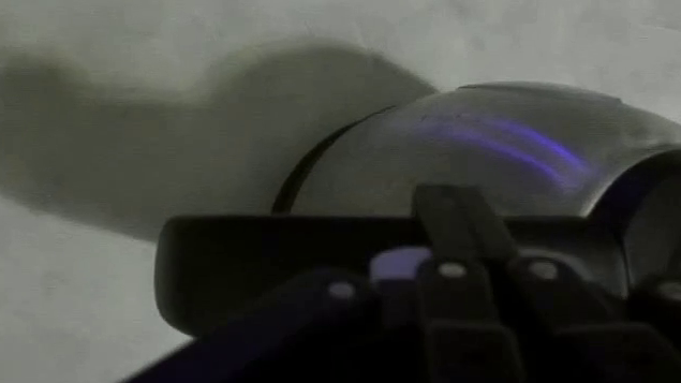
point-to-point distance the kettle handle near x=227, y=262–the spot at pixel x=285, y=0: 9.7 inches
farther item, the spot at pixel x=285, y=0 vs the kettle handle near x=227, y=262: The spot at pixel x=285, y=0
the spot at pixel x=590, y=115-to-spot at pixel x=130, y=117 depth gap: 5.6 inches
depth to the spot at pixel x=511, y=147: 9.8 inches
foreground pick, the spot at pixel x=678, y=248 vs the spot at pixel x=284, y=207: The spot at pixel x=678, y=248
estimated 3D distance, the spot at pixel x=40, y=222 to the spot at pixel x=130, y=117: 2.6 inches
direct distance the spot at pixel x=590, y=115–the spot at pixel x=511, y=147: 1.1 inches
